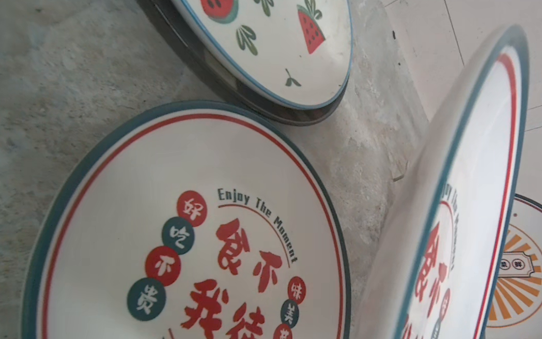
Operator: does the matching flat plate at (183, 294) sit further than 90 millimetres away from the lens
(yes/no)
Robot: Yes
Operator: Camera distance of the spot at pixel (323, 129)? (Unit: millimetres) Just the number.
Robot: 319
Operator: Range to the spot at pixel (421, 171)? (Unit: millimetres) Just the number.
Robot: 71
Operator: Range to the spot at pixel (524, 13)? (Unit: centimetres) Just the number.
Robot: 46.1
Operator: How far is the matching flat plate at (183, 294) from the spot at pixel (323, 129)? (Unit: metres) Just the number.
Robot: 0.191
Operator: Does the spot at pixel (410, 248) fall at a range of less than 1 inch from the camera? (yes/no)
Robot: No
